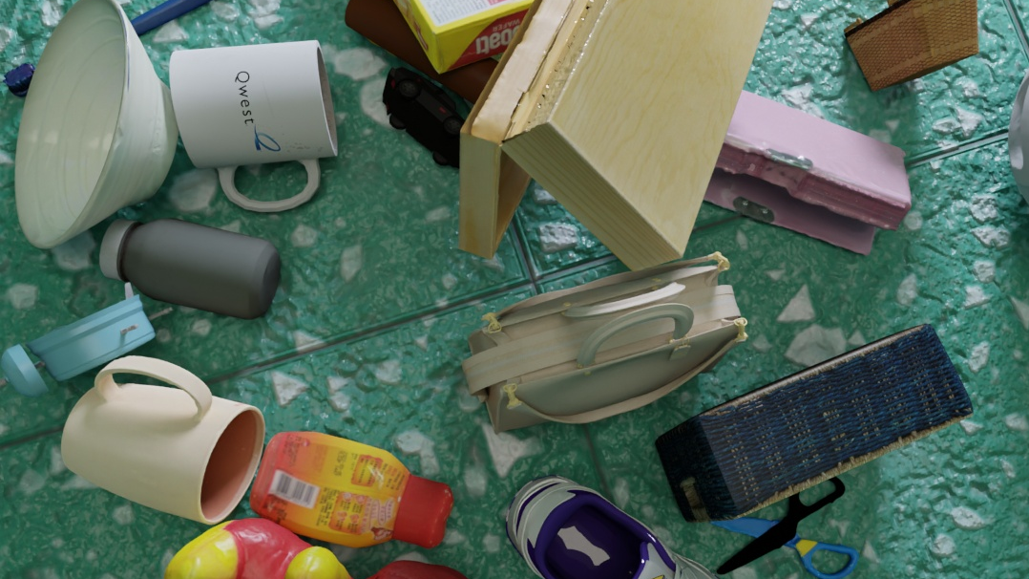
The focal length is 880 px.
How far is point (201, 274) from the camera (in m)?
0.594
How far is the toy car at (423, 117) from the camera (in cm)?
68.1
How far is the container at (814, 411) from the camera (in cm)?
63.1
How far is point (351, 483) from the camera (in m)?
0.598
